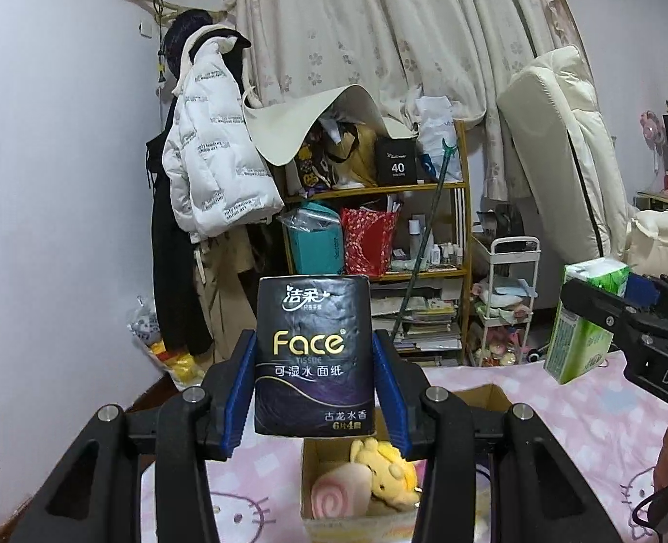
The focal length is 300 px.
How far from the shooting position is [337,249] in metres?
1.06

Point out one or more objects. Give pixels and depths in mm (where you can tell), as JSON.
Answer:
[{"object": "cluttered wooden shelf", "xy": [416, 187], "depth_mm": 983}, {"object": "Hello Kitty bedspread", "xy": [576, 410]}, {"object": "white puffer jacket", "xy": [213, 148], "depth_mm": 736}, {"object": "cardboard box", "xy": [314, 517]}]

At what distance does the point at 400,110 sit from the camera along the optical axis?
1.11 meters

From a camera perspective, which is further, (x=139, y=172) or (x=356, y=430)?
(x=139, y=172)

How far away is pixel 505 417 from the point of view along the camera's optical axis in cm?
7.0

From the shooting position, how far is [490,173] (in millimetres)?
1078

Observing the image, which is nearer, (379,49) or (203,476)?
(203,476)

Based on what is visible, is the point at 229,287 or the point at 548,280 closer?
the point at 229,287

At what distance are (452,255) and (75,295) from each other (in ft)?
4.59

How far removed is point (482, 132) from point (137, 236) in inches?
59.48

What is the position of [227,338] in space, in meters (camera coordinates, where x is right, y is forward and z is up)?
(-0.422, 1.118, -0.271)

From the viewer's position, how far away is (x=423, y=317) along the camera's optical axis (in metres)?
1.14

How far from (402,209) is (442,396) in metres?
1.20

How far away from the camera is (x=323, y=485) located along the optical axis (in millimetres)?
255

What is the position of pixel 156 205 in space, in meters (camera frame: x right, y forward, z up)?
(-0.630, 0.912, 0.232)

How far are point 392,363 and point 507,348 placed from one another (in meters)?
1.21

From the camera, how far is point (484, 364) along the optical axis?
103.6cm

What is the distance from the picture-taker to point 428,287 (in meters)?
1.17
